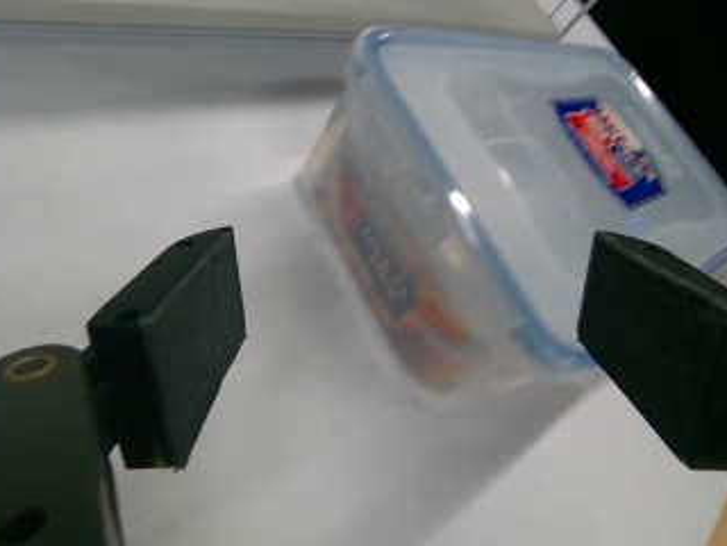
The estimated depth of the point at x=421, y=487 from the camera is 16.3 cm.
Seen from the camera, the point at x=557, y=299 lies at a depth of 13.8 cm.
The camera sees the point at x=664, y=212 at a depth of 19.7 cm.
